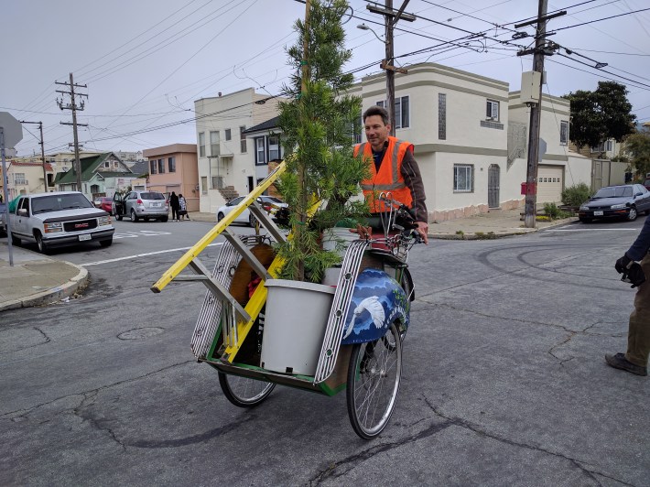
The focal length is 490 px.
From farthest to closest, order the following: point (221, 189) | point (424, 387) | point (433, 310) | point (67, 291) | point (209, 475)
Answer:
point (221, 189) > point (67, 291) > point (433, 310) > point (424, 387) > point (209, 475)

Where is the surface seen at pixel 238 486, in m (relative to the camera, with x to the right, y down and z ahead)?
(-0.49, 1.36, 2.77)

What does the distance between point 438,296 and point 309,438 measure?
4360 mm

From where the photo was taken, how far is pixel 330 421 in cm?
355

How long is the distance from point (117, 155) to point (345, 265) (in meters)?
84.9

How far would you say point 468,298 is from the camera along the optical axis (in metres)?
7.02

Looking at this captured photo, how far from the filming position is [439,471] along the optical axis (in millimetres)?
2859

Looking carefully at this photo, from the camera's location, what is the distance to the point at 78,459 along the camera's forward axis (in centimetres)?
314

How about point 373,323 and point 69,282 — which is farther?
point 69,282

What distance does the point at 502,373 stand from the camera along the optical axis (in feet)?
14.1

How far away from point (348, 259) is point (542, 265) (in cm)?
779

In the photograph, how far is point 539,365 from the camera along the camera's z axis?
444 centimetres

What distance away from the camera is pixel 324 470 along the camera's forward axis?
9.53 ft

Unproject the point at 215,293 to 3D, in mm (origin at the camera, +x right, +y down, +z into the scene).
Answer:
(-698, 318, 3145)

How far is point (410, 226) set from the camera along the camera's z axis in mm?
4230

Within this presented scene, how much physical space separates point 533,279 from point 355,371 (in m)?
6.15

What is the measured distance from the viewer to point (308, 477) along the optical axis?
2846 mm

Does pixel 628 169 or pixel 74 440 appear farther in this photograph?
pixel 628 169

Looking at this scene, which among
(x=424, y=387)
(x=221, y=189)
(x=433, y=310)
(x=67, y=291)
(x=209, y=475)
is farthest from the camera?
(x=221, y=189)

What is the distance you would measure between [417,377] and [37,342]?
4546 mm

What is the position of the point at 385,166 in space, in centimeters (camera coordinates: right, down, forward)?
(52, -66, 421)

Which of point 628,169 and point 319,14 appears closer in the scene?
point 319,14

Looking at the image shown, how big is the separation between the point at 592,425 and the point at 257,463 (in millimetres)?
2257
